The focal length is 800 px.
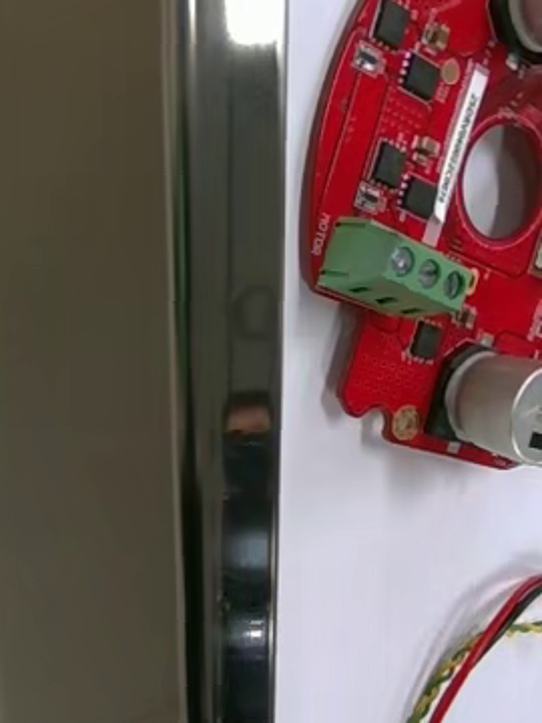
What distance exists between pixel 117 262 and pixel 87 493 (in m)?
0.038

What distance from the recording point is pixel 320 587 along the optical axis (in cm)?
17.4

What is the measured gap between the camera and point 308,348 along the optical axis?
15.6 centimetres

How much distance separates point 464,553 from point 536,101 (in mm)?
108

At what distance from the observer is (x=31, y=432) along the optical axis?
121mm

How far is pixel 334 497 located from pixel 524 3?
10.3 centimetres

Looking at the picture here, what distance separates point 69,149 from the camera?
11.6cm

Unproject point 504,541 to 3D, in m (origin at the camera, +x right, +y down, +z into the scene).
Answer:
(0.063, 0.049, 0.213)

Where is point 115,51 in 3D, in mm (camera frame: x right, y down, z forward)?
(-22, -44, 117)

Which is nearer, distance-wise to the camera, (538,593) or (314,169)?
(314,169)

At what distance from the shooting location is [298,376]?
0.156m

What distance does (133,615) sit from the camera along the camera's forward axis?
0.456ft

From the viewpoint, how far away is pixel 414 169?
0.155m

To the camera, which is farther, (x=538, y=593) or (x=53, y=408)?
(x=538, y=593)

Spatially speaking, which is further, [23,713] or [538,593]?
[538,593]

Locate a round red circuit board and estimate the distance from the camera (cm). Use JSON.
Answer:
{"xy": [508, 169], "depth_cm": 17.6}

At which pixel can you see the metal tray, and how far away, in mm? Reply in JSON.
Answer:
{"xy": [229, 191], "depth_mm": 72}

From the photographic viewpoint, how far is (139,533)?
0.447ft

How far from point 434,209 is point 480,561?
0.099m
